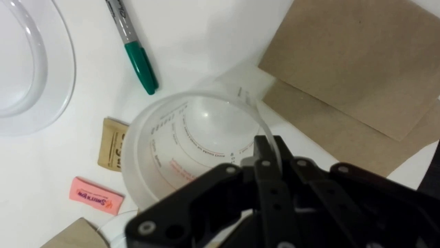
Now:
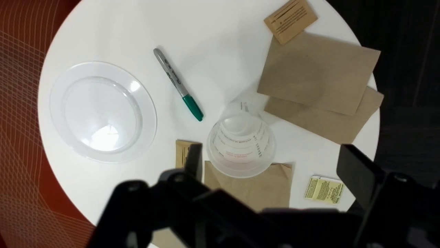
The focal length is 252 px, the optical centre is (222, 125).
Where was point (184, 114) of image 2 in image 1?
[125, 77]
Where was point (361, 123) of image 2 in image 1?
[406, 154]
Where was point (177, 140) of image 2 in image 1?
[106, 119]
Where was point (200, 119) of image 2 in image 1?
[150, 91]
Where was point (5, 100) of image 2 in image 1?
out of view
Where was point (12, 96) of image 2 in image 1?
out of view
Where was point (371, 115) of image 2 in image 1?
[424, 146]
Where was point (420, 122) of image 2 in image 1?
hidden
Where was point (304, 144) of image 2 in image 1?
hidden
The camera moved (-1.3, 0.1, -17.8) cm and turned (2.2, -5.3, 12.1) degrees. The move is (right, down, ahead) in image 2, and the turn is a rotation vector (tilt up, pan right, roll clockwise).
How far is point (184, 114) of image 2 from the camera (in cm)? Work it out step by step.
Same point in image 1: (125, 77)
Lens distortion: small
Corrected for the turn = (125, 77) rotated by (-2.2, 5.3, -12.1) degrees = (145, 106)
Parallax in x = 145 - 184 = -39 px
Pixels from centre = 145 - 222 = -77 px
Depth = (focal length × move right - pixels from centre × move ahead) / parallax = (252 × (-1.3) - (-77) × (-17.8)) / (-39) = (-327.6 - 1370.6) / (-39) = -1698.2 / (-39) = 43.5 cm
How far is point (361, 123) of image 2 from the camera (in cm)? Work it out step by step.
Same point in image 1: (406, 154)
Lens distortion: small
Corrected for the turn = (406, 154) rotated by (-2.2, 5.3, -12.1) degrees = (448, 121)
Parallax in x = 448 - 361 = 87 px
Pixels from centre = 448 - 222 = 226 px
Depth = (focal length × move right - pixels from centre × move ahead) / parallax = (252 × (-1.3) - 226 × (-17.8)) / 87 = (-327.6 - (-4022.8)) / 87 = 3695.2 / 87 = 42.5 cm
